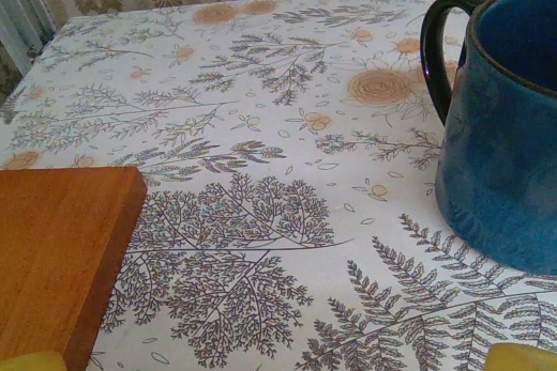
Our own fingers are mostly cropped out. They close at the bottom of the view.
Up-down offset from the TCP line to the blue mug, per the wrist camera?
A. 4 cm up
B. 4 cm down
A
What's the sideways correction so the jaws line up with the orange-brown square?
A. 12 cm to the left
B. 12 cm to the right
A
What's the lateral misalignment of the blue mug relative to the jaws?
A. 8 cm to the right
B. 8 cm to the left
A
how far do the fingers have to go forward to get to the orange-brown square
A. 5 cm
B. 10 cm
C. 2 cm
B
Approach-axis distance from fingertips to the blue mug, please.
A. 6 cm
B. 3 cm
A
